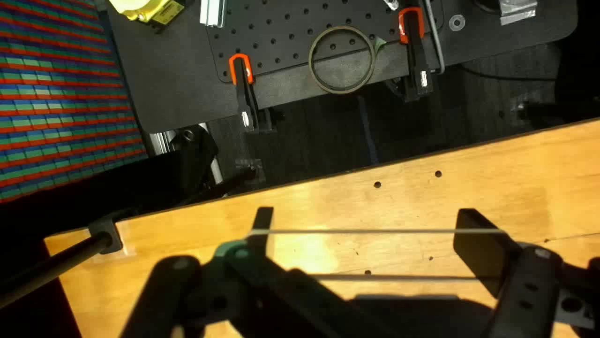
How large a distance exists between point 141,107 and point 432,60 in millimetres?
470

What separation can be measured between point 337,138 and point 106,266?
34.00 inches

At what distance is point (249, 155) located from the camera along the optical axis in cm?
132.9

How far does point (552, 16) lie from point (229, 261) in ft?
1.75

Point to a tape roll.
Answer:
(316,58)

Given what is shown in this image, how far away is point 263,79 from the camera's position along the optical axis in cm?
53.3

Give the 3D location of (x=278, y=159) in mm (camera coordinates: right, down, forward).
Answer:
(-88, -43, 1311)

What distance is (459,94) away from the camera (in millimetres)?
1158

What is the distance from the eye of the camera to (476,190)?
449 mm

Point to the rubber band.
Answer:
(365, 231)

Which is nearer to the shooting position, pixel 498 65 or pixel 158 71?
pixel 158 71

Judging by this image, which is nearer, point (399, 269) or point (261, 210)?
point (261, 210)

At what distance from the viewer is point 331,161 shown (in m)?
1.28

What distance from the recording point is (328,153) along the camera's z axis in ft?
4.17

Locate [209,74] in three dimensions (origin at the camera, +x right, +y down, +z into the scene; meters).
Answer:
(-0.147, -0.153, 0.550)

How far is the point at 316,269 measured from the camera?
20.12 inches

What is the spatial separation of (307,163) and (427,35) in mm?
845

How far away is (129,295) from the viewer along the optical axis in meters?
0.58

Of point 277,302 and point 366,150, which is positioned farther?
point 366,150

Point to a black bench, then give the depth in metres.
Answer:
(178, 80), 0.562 metres
